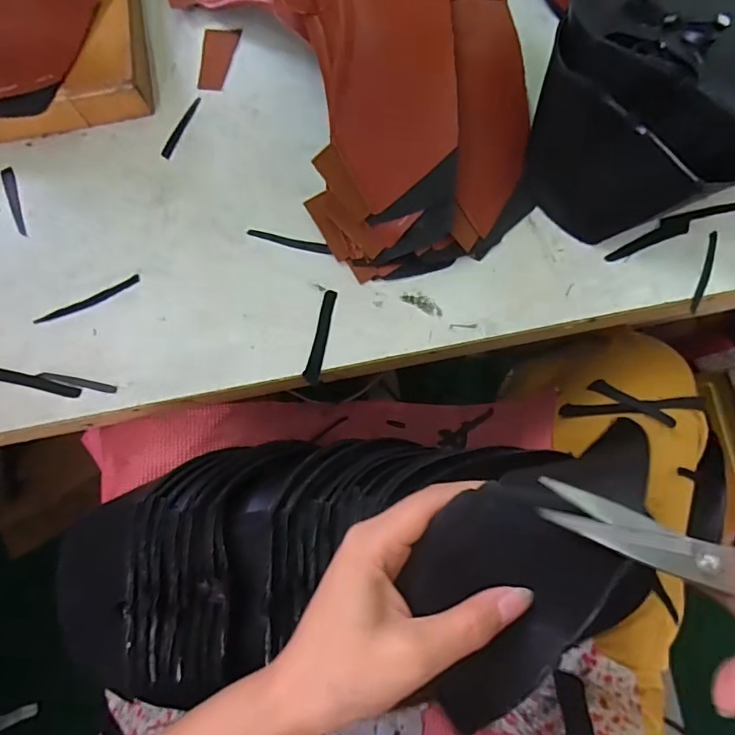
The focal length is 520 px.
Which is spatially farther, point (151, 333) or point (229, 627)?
point (151, 333)

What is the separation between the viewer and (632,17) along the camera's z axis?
0.38 meters

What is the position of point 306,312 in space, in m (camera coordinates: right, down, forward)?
(-0.041, -0.037, 0.350)

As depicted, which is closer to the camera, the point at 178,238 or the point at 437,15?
the point at 437,15

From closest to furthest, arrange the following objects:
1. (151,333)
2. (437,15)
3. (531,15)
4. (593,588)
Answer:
(593,588) → (437,15) → (151,333) → (531,15)

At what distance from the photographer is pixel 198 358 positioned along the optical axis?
343 mm

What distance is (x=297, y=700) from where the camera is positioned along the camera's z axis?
0.21m

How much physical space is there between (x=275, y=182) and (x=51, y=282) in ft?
0.56

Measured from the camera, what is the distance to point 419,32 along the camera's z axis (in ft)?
0.96

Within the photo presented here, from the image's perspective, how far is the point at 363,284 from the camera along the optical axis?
0.35 metres

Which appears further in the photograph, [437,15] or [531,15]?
[531,15]

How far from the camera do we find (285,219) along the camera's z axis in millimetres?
367

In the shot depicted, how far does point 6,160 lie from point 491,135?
0.34 m

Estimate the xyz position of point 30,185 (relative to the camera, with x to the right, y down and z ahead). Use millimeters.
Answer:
(-245, -132, 379)

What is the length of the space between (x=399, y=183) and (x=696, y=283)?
0.21m

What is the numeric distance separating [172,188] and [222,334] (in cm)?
11.7

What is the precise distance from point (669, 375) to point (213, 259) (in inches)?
14.11

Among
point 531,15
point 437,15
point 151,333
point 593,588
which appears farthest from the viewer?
point 531,15

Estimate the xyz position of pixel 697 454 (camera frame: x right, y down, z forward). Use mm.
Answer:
(258, 68, 408)

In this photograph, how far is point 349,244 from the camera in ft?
1.15

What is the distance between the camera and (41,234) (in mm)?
370

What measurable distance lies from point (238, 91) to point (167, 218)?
0.11 m

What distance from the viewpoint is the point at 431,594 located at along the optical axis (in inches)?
9.22
